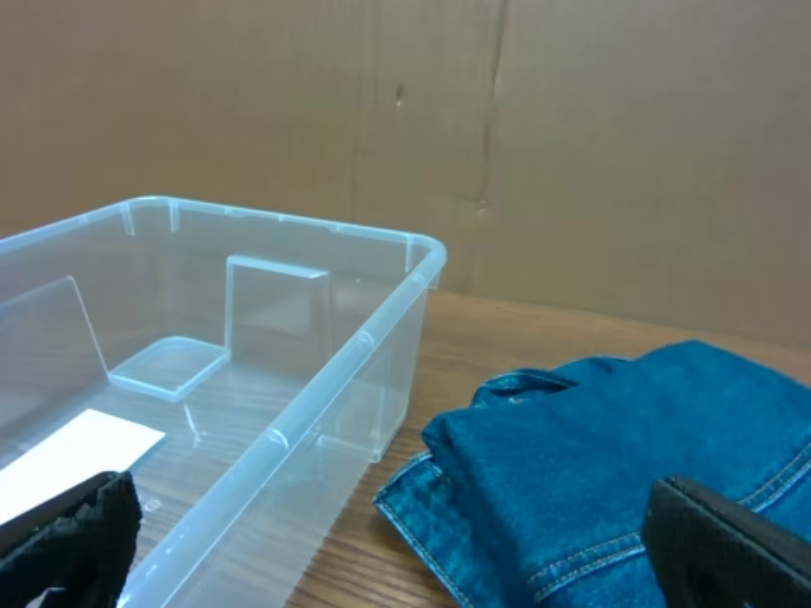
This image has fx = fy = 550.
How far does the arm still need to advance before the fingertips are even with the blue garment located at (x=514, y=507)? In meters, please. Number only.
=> 0.117
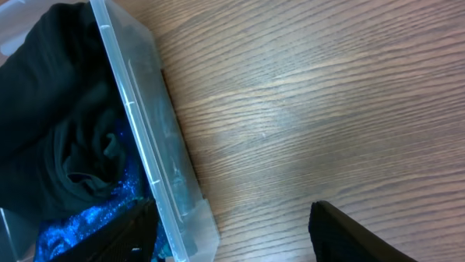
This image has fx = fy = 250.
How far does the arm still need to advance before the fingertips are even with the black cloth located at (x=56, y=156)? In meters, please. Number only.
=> 0.138
